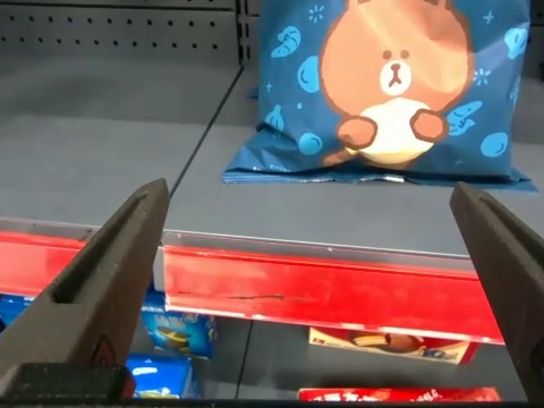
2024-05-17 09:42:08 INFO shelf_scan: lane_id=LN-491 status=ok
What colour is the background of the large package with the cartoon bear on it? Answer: The package's background is blue.
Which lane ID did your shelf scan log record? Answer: The log recorded lane ID LN-491.
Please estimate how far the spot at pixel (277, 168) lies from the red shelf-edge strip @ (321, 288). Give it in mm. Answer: 86
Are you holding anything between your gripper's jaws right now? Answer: No, there is nothing gripped between the jaws.
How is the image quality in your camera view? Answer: Slightly soft, but evenly lit
